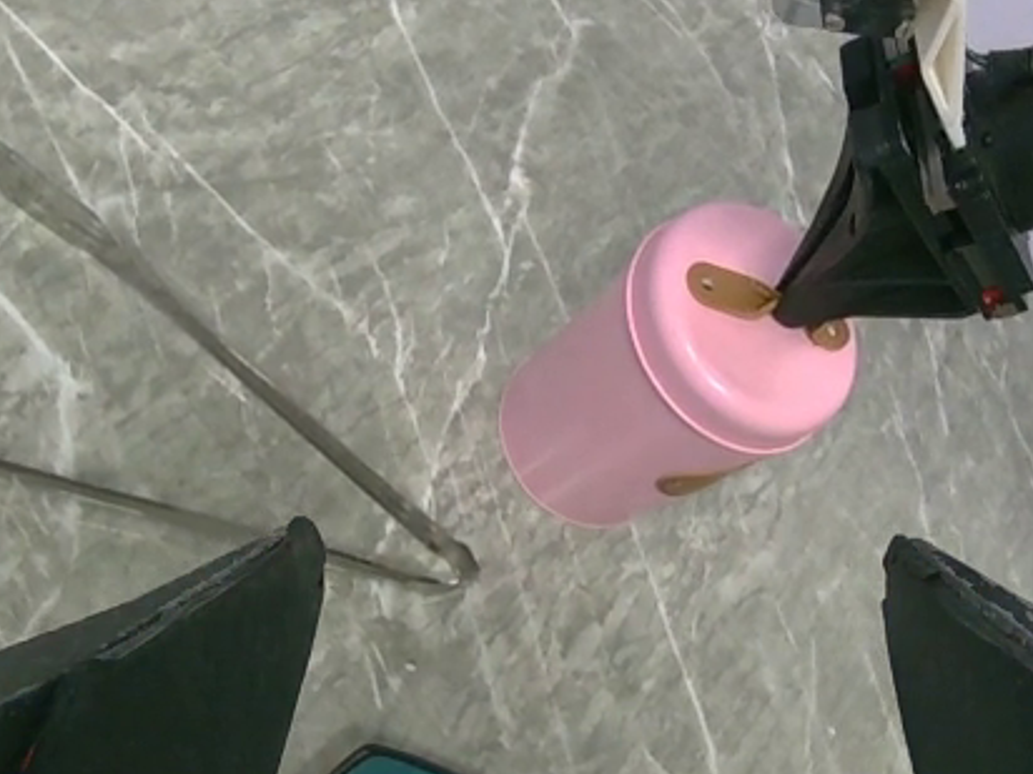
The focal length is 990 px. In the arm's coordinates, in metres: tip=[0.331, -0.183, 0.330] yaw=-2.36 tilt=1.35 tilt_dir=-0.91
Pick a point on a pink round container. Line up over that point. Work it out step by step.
Pink round container: at (655, 394)
Going straight down, the gripper lands at: (246, 759)
Error right in the picture ≈ 0.112 m
Error up in the picture ≈ 0.137 m
Picture right, in the arm's axes = (cos(yaw), sin(yaw)) = (cos(-2.36), sin(-2.36)) = (-0.710, -0.704)
Picture up, in the arm's axes = (-sin(yaw), cos(yaw)) = (0.704, -0.710)
Move = error right × picture right + error up × picture up = 0.112 × (-0.710, -0.704) + 0.137 × (0.704, -0.710) = (0.017, -0.176) m
Target = tip + move = (0.331, -0.183) + (0.017, -0.176) = (0.348, -0.359) m
Distance to move = √(0.017² + (-0.176)²) = 0.177 m
Lined up to begin with (within 0.02 m)? 0.177 ≥ 0.02, so no
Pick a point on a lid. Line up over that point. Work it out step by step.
Lid: at (750, 381)
Going straight down, the gripper lands at: (246, 759)
Error right in the picture ≈ 0.139 m
Error up in the picture ≈ 0.138 m
Picture right, in the arm's axes = (cos(yaw), sin(yaw)) = (cos(-2.36), sin(-2.36)) = (-0.710, -0.704)
Picture up, in the arm's axes = (-sin(yaw), cos(yaw)) = (0.704, -0.710)
Move = error right × picture right + error up × picture up = 0.139 × (-0.710, -0.704) + 0.138 × (0.704, -0.710) = (-0.002, -0.196) m
Target = tip + move = (0.331, -0.183) + (-0.002, -0.196) = (0.329, -0.379) m
Distance to move = √((-0.002)² + (-0.196)²) = 0.196 m
Lined up to begin with (within 0.02 m)? 0.196 ≥ 0.02, so no
